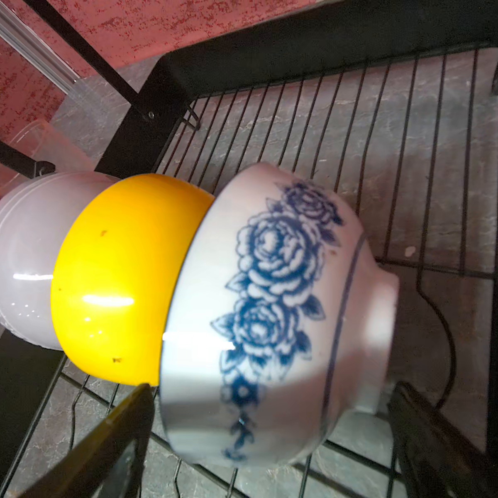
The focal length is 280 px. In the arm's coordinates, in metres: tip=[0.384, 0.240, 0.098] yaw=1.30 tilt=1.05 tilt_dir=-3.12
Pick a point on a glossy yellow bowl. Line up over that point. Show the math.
Glossy yellow bowl: pixel (129, 237)
Going straight down, the gripper lands at: (264, 401)
Offset right in the image ≈ -0.048 m
Offset up in the image ≈ 0.056 m
Image right, in the arm's axes = (cos(yaw), sin(yaw)) = (cos(1.30), sin(1.30)) = (0.267, 0.964)
Image up, in the arm's axes = (-sin(yaw), cos(yaw)) = (-0.964, 0.267)
Move = offset right × image right + offset up × image up = -0.048 × (0.267, 0.964) + 0.056 × (-0.964, 0.267) = (-0.067, -0.031) m
Target = tip + move = (0.384, 0.240) + (-0.067, -0.031) = (0.317, 0.209) m
Length of the move = √((-0.067)² + (-0.031)²) = 0.074 m
Lined up already (within 0.02 m)? 0.074 ≥ 0.02, so no
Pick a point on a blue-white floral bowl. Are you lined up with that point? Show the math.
Blue-white floral bowl: pixel (276, 348)
Going straight down, the gripper lands at: (264, 401)
Offset right in the image ≈ 0.017 m
Offset up in the image ≈ 0.011 m
Image right, in the arm's axes = (cos(yaw), sin(yaw)) = (cos(1.30), sin(1.30)) = (0.267, 0.964)
Image up, in the arm's axes = (-sin(yaw), cos(yaw)) = (-0.964, 0.267)
Move = offset right × image right + offset up × image up = 0.017 × (0.267, 0.964) + 0.011 × (-0.964, 0.267) = (-0.006, 0.019) m
Target = tip + move = (0.384, 0.240) + (-0.006, 0.019) = (0.378, 0.259) m
Length of the move = √((-0.006)² + 0.019²) = 0.01992 m
Lined up (within 0.02 m)? 0.01992 < 0.02, so yes
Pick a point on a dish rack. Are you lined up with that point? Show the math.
Dish rack: pixel (298, 92)
Going straight down, the gripper lands at: (264, 401)
Offset right in the image ≈ 0.005 m
Offset up in the image ≈ 0.234 m
Image right, in the arm's axes = (cos(yaw), sin(yaw)) = (cos(1.30), sin(1.30)) = (0.267, 0.964)
Image up, in the arm's axes = (-sin(yaw), cos(yaw)) = (-0.964, 0.267)
Move = offset right × image right + offset up × image up = 0.005 × (0.267, 0.964) + 0.234 × (-0.964, 0.267) = (-0.224, 0.067) m
Target = tip + move = (0.384, 0.240) + (-0.224, 0.067) = (0.160, 0.307) m
Length of the move = √((-0.224)² + 0.067²) = 0.234 m
Lined up (within 0.02 m)? 0.234 ≥ 0.02, so no
